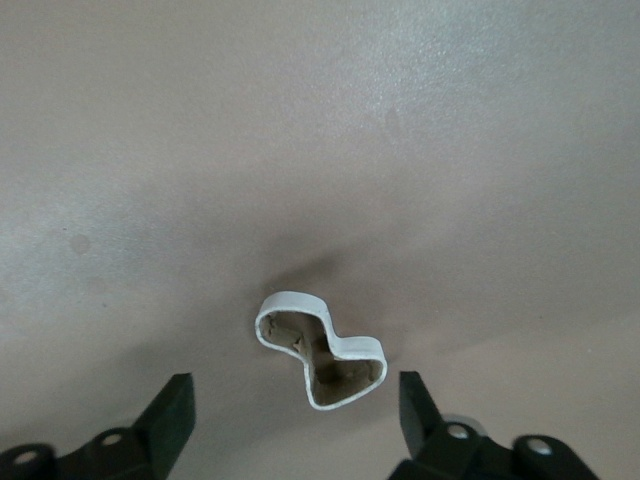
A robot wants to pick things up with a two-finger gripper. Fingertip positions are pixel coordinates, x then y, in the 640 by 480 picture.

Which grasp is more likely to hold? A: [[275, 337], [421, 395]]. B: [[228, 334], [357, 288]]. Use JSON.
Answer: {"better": "B", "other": "finger_hits_object"}

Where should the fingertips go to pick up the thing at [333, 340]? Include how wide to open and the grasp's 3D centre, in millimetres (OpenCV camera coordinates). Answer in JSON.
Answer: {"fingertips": [[255, 386], [380, 292]], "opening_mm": 75, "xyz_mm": [-3, 46, 177]}

